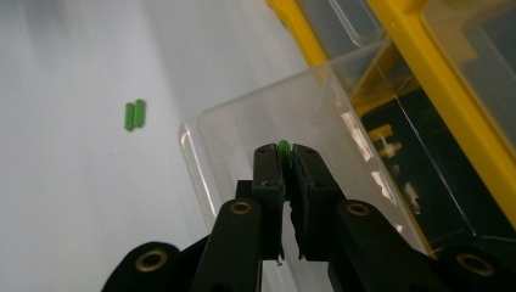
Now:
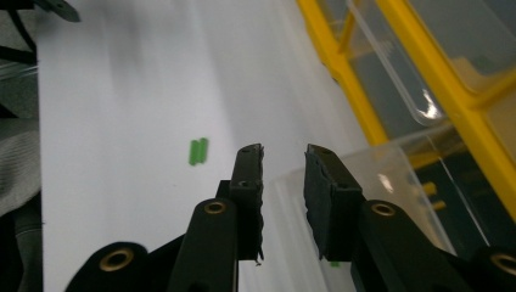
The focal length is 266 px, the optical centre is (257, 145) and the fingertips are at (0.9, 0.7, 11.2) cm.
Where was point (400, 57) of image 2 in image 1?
out of view
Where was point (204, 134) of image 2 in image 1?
[140, 95]
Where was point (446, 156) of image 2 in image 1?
[401, 94]
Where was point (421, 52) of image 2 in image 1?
out of view
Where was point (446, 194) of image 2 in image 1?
[402, 134]
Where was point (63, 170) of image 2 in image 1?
out of view
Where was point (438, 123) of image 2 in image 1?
[375, 39]
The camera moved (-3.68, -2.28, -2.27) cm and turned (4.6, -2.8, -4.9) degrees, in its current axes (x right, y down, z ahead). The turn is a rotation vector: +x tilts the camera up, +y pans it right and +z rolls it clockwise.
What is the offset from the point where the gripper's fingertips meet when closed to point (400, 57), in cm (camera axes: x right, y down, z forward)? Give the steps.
Same point in image 1: out of view, so can't triangulate
Estimated depth ≈ 16.8 cm
Right of the camera ≈ 9.2 cm
Down from the camera ≈ -5.6 cm
From the fingertips = (right, down, depth) − fingertips = (9.2, -5.6, 16.8) − (0.9, 0.7, 11.2) = (8.3, -6.3, 5.6) cm
Is that point where the fingertips would close? no
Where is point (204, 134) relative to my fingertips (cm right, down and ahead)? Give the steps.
Same point in image 1: (140, 95)
Lens distortion: small
Corrected for the turn = (140, 95) rotated by (-4.6, 2.8, 4.9) degrees = (160, 109)
Shift in x = 160 − 204 = -44 px
Pixels from centre = 160 − 257 = -97 px
Depth = (focal length × move right − pixels from centre × move ahead) / shift = (266 × (-3.68) − (-97) × (-2.27)) / (-44) = (-978.88 − 220.19) / (-44) = -1199.07 / (-44) = 27.3 cm
Right of the camera = (x − centre x) × depth / focal length = (204 − 257) × 27.3 / 266 = -5.4 cm
Down from the camera = (y − centre y) × depth / focal length = (134 − 145) × 27.3 / 266 = -1.1 cm
From the fingertips = (right, down, depth) − fingertips = (-5.4, -1.1, 27.3) − (0.9, 0.7, 11.2) = (-6.3, -1.8, 16.1) cm
Is that point where the fingertips would close? no
